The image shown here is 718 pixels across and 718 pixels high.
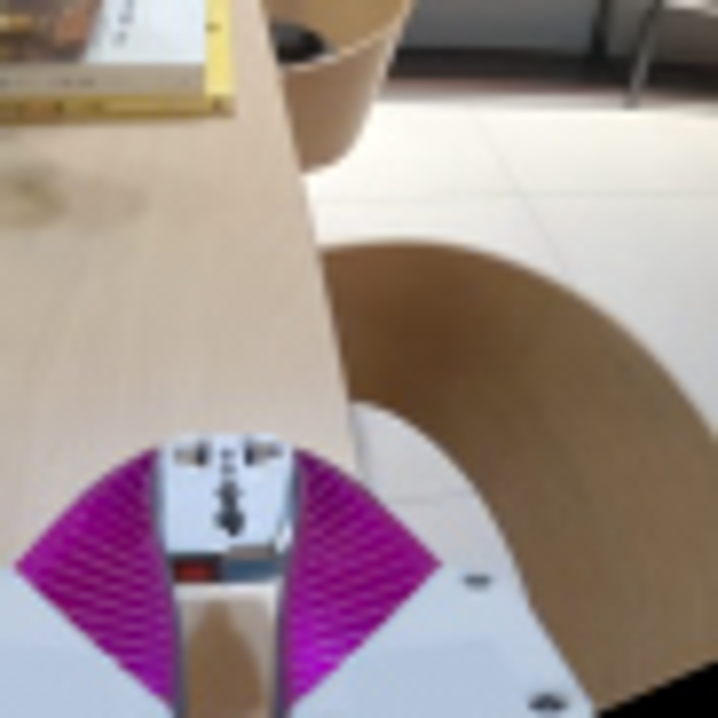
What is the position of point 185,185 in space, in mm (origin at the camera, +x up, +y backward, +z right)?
(98, -378, -99)

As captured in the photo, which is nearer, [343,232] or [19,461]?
[19,461]

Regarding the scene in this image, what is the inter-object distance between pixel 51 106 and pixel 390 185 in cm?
134.0

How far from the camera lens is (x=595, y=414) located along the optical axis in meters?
0.376

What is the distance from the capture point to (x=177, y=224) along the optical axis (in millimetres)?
356

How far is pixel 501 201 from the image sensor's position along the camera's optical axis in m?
1.685

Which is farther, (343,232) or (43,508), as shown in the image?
(343,232)

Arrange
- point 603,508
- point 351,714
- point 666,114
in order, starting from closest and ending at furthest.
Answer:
point 351,714 < point 603,508 < point 666,114

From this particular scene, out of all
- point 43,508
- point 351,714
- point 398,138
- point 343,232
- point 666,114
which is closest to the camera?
point 351,714

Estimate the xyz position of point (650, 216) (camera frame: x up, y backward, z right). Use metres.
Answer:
(0.331, -1.724, 0.801)

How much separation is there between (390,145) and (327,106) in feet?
3.951

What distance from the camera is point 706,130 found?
209.9 centimetres

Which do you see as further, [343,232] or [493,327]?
[343,232]

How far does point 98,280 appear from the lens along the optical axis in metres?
0.321

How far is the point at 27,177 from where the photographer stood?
36.5 centimetres

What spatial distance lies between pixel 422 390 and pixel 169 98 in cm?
26.0

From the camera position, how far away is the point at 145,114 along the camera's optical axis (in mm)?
419

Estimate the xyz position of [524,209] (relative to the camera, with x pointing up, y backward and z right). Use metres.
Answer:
(0.355, -1.683, 0.425)

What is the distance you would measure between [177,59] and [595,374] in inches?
12.68

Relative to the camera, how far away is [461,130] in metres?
1.892

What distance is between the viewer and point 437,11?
2.066m

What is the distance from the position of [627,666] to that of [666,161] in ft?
6.353

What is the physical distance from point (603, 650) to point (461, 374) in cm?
20.6
